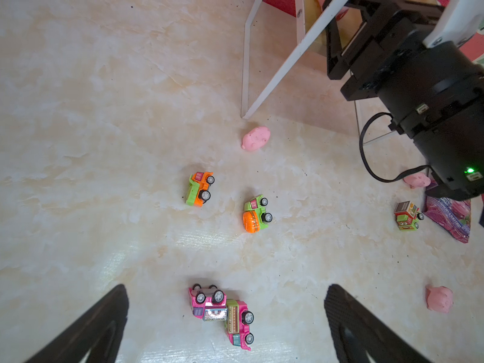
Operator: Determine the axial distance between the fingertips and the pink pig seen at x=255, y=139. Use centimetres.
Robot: Roughly 25.7 cm.
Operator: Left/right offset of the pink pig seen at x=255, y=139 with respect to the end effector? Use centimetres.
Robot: About 4.8 cm to the right.
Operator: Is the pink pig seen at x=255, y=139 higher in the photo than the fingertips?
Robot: Yes.
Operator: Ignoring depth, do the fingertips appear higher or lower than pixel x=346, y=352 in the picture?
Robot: In the picture, the fingertips appear higher than pixel x=346, y=352.
